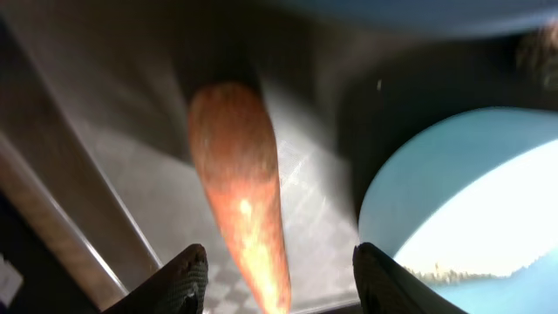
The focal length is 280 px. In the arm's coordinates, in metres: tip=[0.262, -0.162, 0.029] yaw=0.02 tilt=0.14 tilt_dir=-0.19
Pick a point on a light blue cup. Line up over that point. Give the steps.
Light blue cup: at (485, 143)
Where the gripper would land: (273, 227)
Offset right in the picture ≈ 0.069 m
Offset up in the picture ≈ 0.036 m
Picture right, in the arm's axes = (cos(yaw), sin(yaw)) = (cos(0.02), sin(0.02)) = (1.000, 0.020)
Picture up, in the arm's axes = (-sin(yaw), cos(yaw)) = (-0.020, 1.000)
Move = offset right * picture right + offset up * picture up = 0.069 * (1.000, 0.020) + 0.036 * (-0.020, 1.000) = (0.068, 0.037) m
Goal = tip + move = (0.262, -0.162) + (0.068, 0.037) = (0.330, -0.125) m
Distance to move = sqrt(0.068^2 + 0.037^2) = 0.077 m
Already lined up (within 0.02 m)? 0.077 >= 0.02, so no
